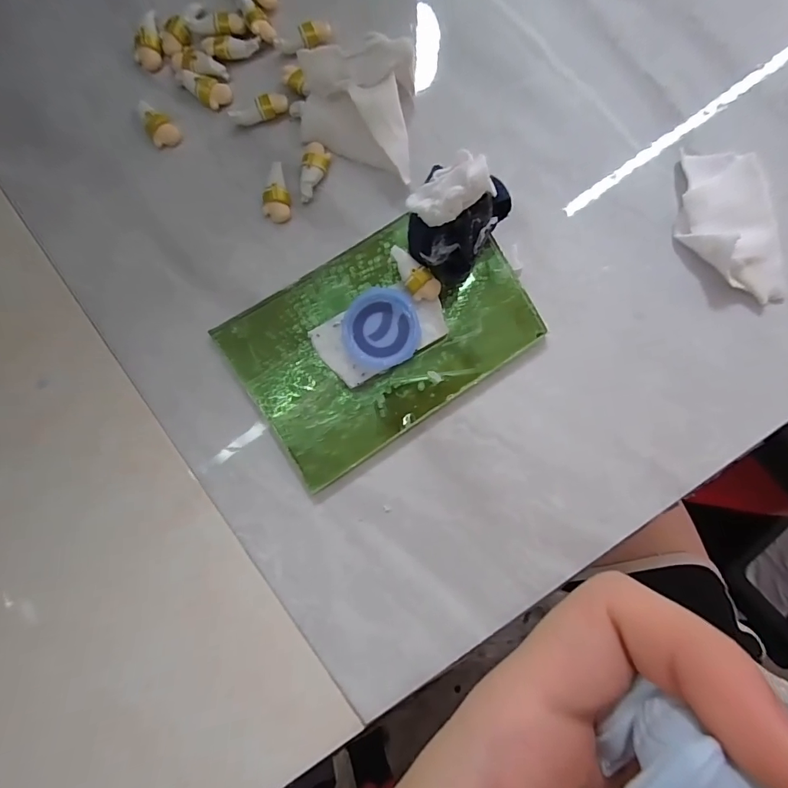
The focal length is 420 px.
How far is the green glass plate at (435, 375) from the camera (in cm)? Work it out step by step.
Edges: (261, 414), (505, 259)
True size ≈ 10.4 cm
Size in the image = √((505 − 261)² + (414 − 259)²) = 289 px
Depth = focal length × true size / size in the image = 420 × 10.4 / 289 = 15.1 cm
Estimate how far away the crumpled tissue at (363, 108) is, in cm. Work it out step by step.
Edges: (403, 36), (404, 184)
True size ≈ 5.2 cm
Size in the image = √((404 − 403)² + (184 − 36)²) = 148 px
Depth = focal length × true size / size in the image = 420 × 5.2 / 148 = 14.8 cm
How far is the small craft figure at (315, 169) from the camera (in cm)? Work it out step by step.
Edges: (318, 142), (306, 204)
True size ≈ 2.3 cm
Size in the image = √((318 − 306)² + (204 − 142)²) = 63 px
Depth = focal length × true size / size in the image = 420 × 2.3 / 63 = 15.3 cm
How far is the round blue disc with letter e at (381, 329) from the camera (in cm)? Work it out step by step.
Edges: (381, 287), (381, 372)
True size ≈ 3.0 cm
Size in the image = 372 − 287 = 85 px
Depth = focal length × true size / size in the image = 420 × 3.0 / 85 = 14.8 cm
